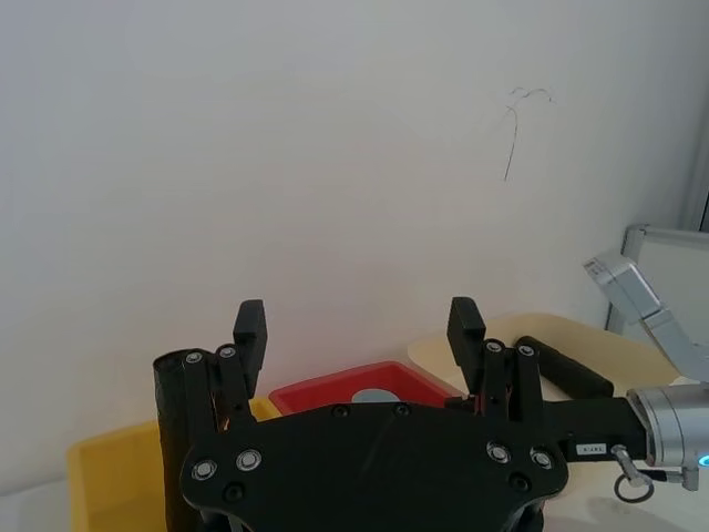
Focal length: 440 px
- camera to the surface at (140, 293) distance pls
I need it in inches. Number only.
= 16.2
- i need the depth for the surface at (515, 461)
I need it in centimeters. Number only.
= 10.9
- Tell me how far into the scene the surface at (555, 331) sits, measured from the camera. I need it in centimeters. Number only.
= 81.1
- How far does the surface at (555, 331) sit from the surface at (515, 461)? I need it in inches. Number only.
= 30.8
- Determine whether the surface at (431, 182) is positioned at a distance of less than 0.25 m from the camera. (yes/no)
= No.
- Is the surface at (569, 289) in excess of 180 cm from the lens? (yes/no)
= No.
